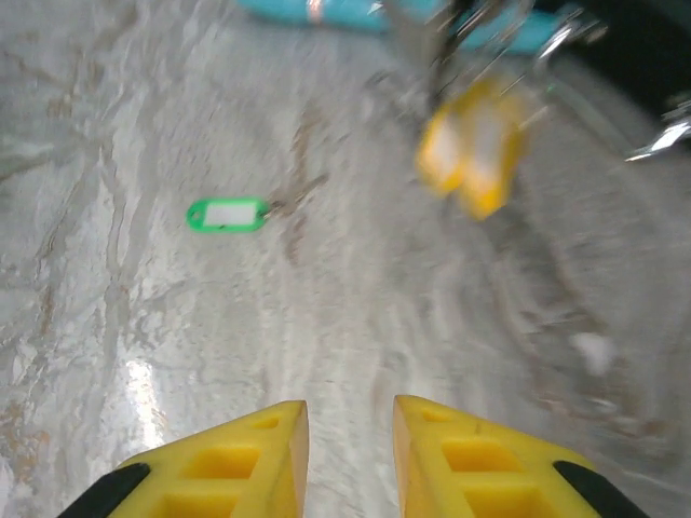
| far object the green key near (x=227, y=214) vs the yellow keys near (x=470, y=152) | The green key |
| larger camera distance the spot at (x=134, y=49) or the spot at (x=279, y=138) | The spot at (x=134, y=49) |
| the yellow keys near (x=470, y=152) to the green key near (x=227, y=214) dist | 15.1 centimetres |
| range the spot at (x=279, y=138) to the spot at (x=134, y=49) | 15.0 centimetres |
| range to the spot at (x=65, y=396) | 20.9 centimetres |
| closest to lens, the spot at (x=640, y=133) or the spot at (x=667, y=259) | The spot at (x=667, y=259) |
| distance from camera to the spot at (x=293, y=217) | 25.1 centimetres |
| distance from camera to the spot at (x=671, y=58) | 24.2 centimetres |
